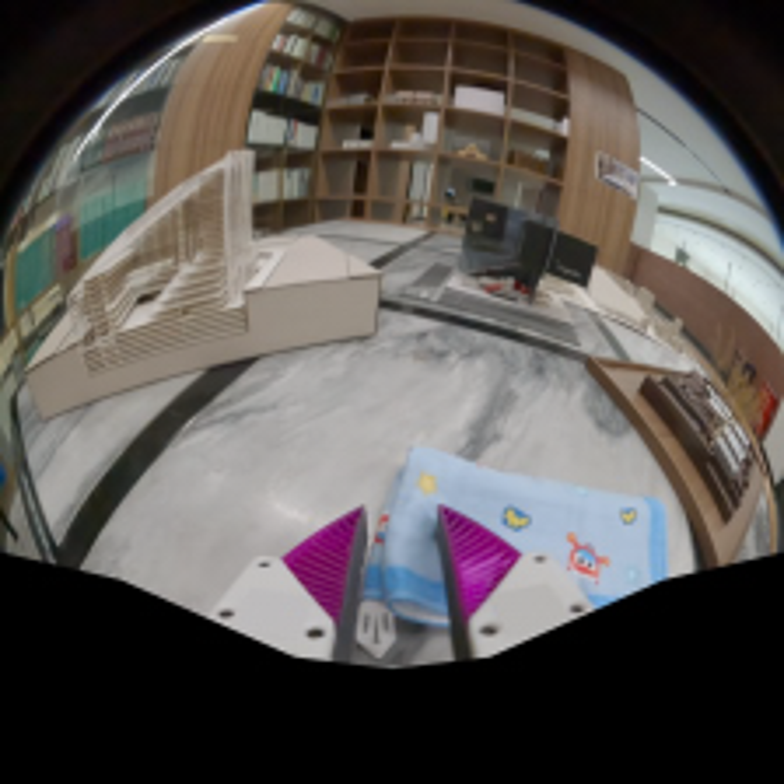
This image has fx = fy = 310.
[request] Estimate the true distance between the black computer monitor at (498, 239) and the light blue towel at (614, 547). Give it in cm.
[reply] 67.7 centimetres
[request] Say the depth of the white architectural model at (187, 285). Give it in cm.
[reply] 25.6 centimetres
